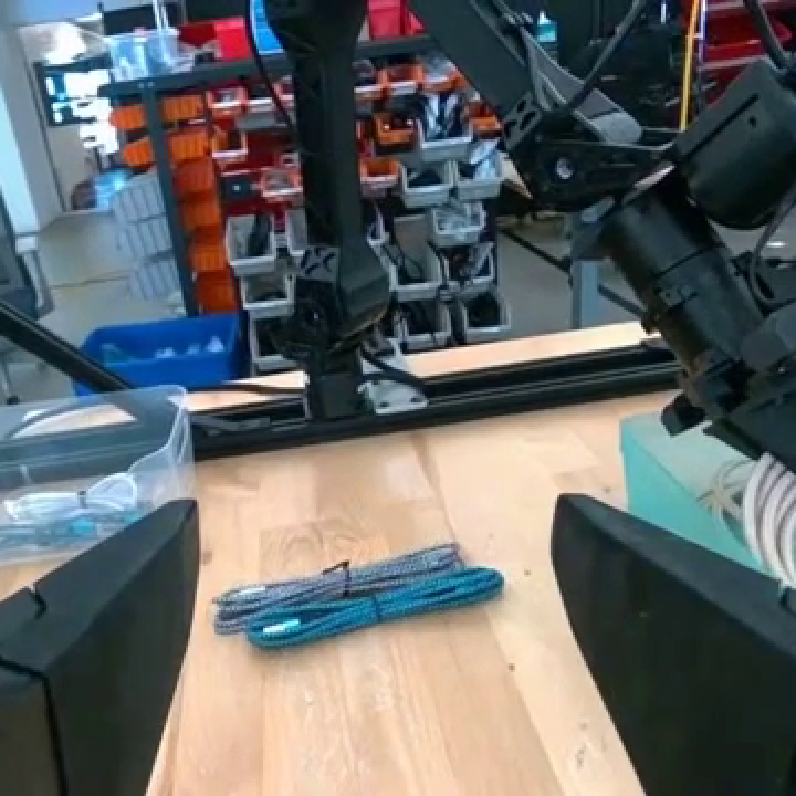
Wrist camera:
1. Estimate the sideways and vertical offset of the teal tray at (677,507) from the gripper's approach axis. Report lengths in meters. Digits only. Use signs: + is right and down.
(0.218, 0.157)
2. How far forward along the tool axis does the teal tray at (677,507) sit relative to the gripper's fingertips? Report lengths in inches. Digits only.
11.4
